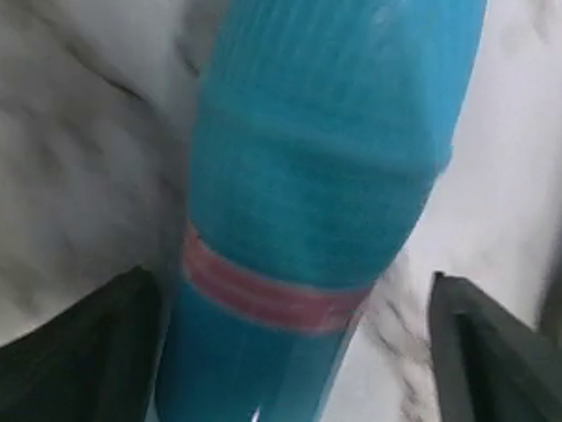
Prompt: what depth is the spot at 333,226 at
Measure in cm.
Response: 12.0

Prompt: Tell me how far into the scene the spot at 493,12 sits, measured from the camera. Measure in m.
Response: 0.151

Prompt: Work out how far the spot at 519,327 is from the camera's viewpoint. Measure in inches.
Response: 4.3

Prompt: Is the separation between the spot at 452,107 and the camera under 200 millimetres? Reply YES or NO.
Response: YES.

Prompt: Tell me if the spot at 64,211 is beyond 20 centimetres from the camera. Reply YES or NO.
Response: NO.

